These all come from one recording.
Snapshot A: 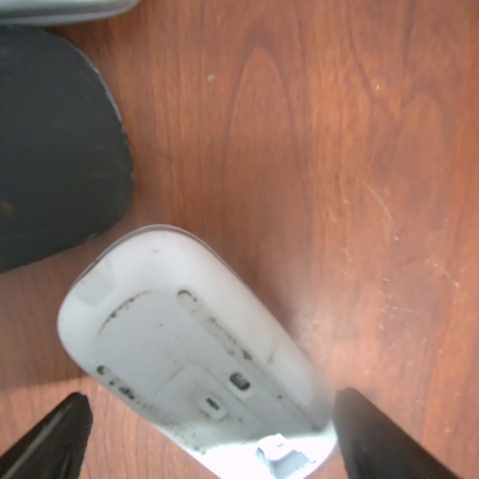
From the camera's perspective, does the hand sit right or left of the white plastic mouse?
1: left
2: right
2
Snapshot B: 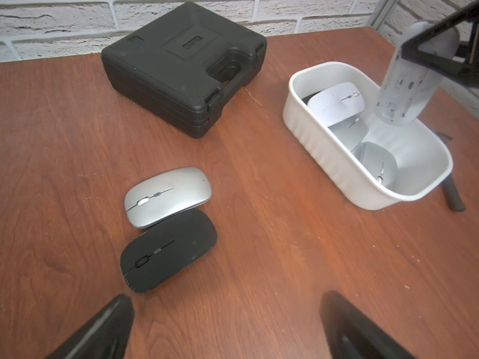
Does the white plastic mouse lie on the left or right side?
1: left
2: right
2
